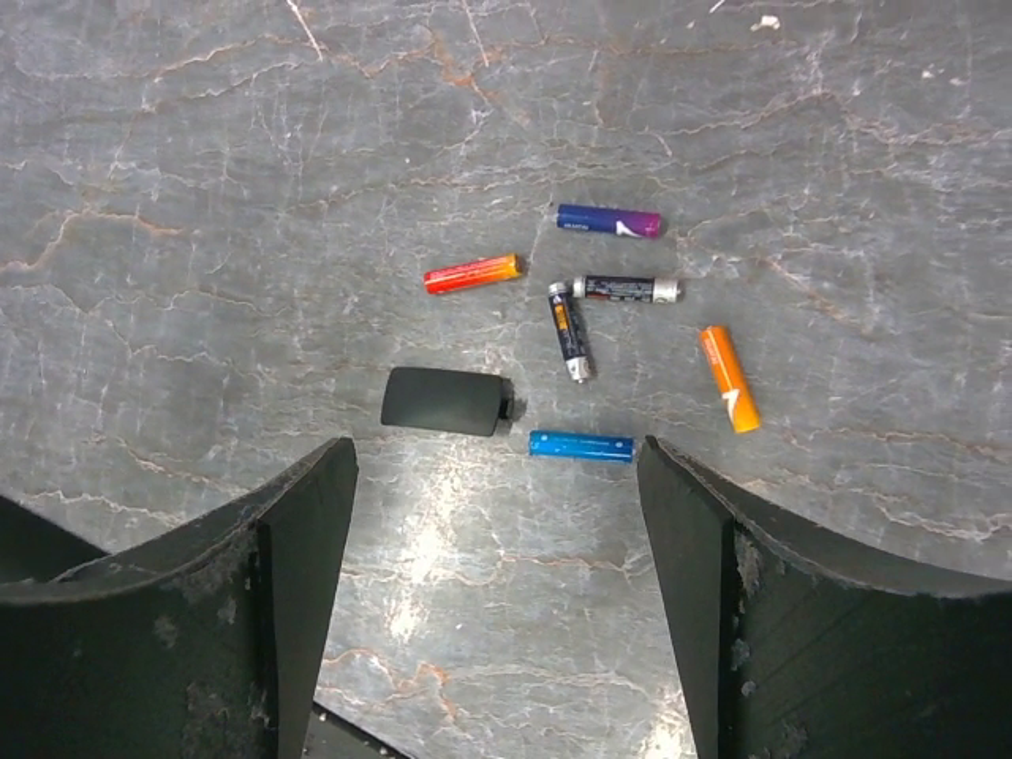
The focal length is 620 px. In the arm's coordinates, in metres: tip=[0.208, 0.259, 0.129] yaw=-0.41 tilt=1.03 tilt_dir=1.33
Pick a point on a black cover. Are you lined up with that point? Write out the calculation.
Black cover: at (427, 399)
Spot straight below the gripper: (567, 455)
Gap right in the picture ≈ -0.061 m
Gap up in the picture ≈ 0.026 m
Picture right, in the arm's axes = (cos(yaw), sin(yaw)) = (cos(-0.41), sin(-0.41)) = (0.917, -0.399)
Picture up, in the arm's axes = (-sin(yaw), cos(yaw)) = (0.399, 0.917)
Move = gap right * picture right + gap up * picture up = -0.061 * (0.917, -0.399) + 0.026 * (0.399, 0.917) = (-0.046, 0.048) m
Target = tip + move = (0.208, 0.259) + (-0.046, 0.048) = (0.162, 0.307) m
Distance to move = sqrt((-0.046)^2 + 0.048^2) = 0.066 m
Lined up (within 0.02 m)? 0.066 >= 0.02, so no
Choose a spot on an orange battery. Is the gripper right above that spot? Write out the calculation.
Orange battery: at (718, 347)
Spot straight below the gripper: (567, 455)
Gap right in the picture ≈ 0.062 m
Gap up in the picture ≈ 0.041 m
Picture right, in the arm's axes = (cos(yaw), sin(yaw)) = (cos(-0.41), sin(-0.41)) = (0.917, -0.399)
Picture up, in the arm's axes = (-sin(yaw), cos(yaw)) = (0.399, 0.917)
Move = gap right * picture right + gap up * picture up = 0.062 * (0.917, -0.399) + 0.041 * (0.399, 0.917) = (0.073, 0.013) m
Target = tip + move = (0.208, 0.259) + (0.073, 0.013) = (0.281, 0.272) m
Distance to move = sqrt(0.073^2 + 0.013^2) = 0.074 m
Lined up (within 0.02 m)? 0.074 >= 0.02, so no
